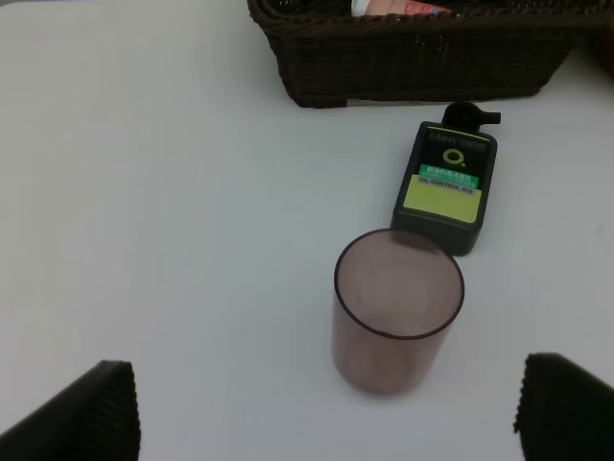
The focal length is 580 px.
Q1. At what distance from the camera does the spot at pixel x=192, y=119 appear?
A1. About 52.5 centimetres.

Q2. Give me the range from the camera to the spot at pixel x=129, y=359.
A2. 39.0 centimetres or so.

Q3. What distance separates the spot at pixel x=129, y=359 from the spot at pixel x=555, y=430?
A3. Just about 33.1 centimetres.

